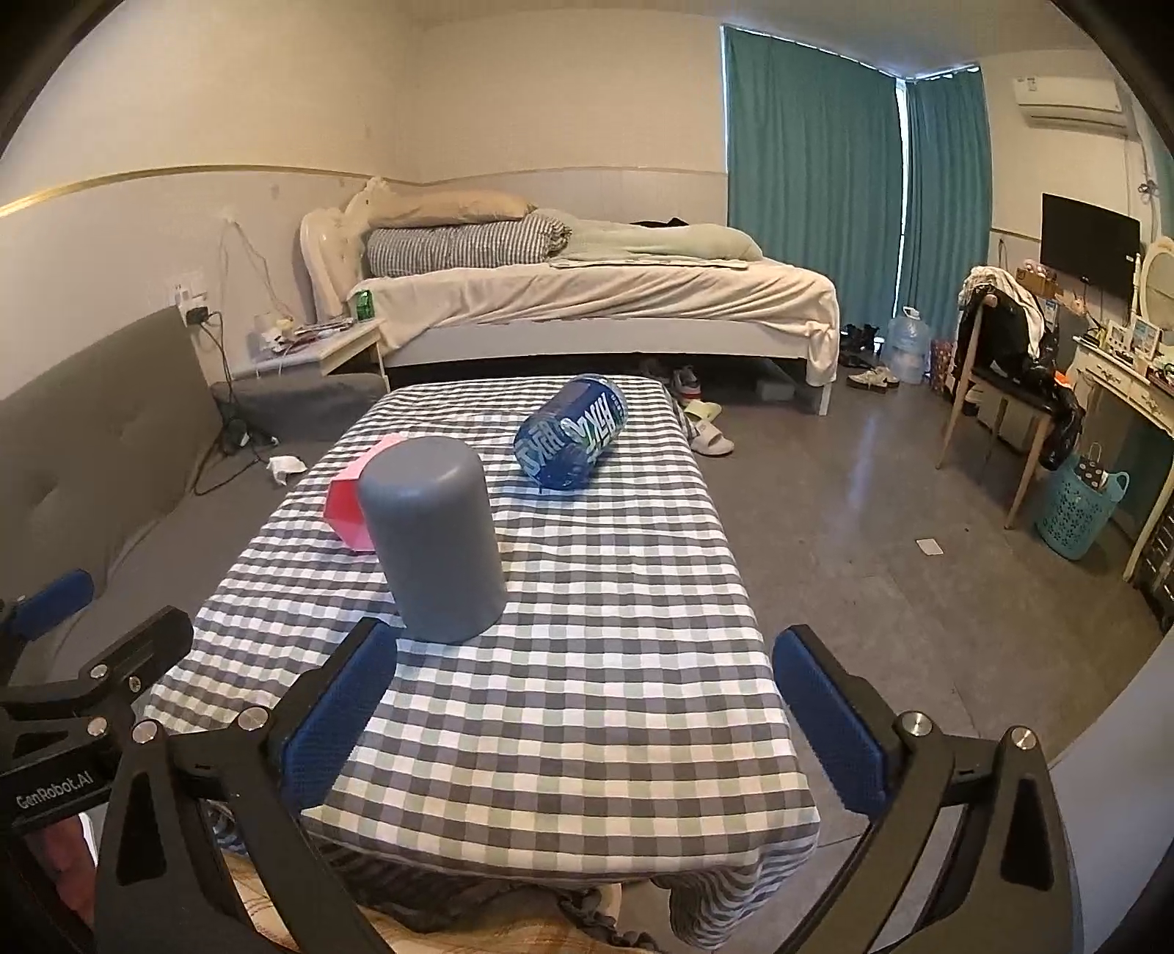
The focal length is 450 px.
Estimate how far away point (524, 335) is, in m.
1.609
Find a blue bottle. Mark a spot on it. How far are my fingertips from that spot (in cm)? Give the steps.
Where the fingertips would meet: at (590, 617), depth ≈ 12.9 cm
Blue bottle: at (560, 442), depth ≈ 35.1 cm
Forward = object depth − fingertip depth = 35.1 − 12.9 = 22.2 cm
Right of the fingertips ≈ -2.1 cm
Down from the fingertips ≈ -7.6 cm
Straight-line distance = √(forward² + right² + down²) = √(22.2² + (-2.1)² + (-7.6)²) = 23.6 cm
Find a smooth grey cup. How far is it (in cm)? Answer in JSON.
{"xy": [422, 492], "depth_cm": 20.2}
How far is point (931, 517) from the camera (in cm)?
113.3
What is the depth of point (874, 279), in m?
2.818
